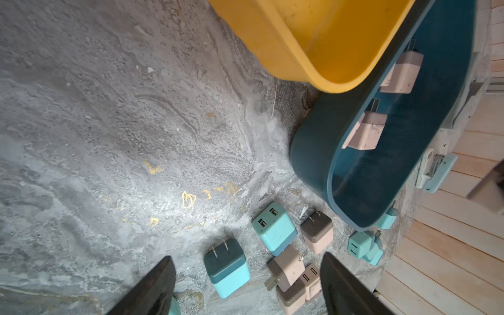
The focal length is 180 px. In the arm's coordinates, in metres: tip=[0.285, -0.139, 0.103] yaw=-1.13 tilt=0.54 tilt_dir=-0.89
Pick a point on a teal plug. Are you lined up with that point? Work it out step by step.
Teal plug: at (226, 269)
Where the gripper would land: (201, 189)
Offset right in the image ≈ 0.012 m
Offset up in the image ≈ -0.076 m
Image right, in the arm's axes = (cos(yaw), sin(yaw)) = (cos(-1.13), sin(-1.13)) = (0.427, -0.904)
Image up, in the arm's axes = (-sin(yaw), cos(yaw)) = (0.904, 0.427)
Move = offset right · image right + offset up · image up = 0.012 · (0.427, -0.904) + (-0.076) · (0.904, 0.427) = (-0.064, -0.043) m
Goal = tip + move = (0.285, -0.139) + (-0.064, -0.043) = (0.221, -0.182) m
Distance to move = √((-0.064)² + (-0.043)²) = 0.077 m
Lined up (within 0.02 m)? 0.077 ≥ 0.02, so no
